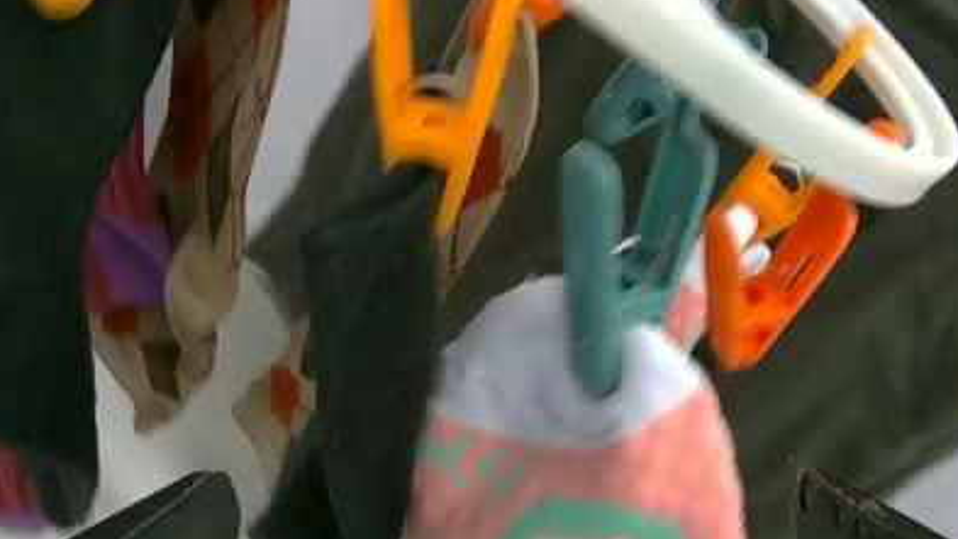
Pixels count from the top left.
Q: Asked to hand over the right-hand one of the two as seen in the picture, which would you give, the teal clip at pixel (613,262) or the argyle sock at pixel (230,79)? Return JSON.
A: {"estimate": "the teal clip"}
Q: If a crop mistakenly cut the argyle sock at pixel (230,79) out of the photo, which half was kept, right or left? Return JSON.
A: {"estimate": "right"}
Q: Would a student be correct in claiming the camera is closer to the teal clip at pixel (613,262) than to the argyle sock at pixel (230,79)? Return JSON.
A: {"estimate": "yes"}
Q: A laser rangefinder at the camera fires one pulse that strikes both the teal clip at pixel (613,262) and the argyle sock at pixel (230,79). Does the reflection off the teal clip at pixel (613,262) come back earlier? Return JSON.
A: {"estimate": "yes"}
Q: After applying np.flipud to the image, which would appear higher, the argyle sock at pixel (230,79) or the teal clip at pixel (613,262)? Return JSON.
A: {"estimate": "the teal clip"}
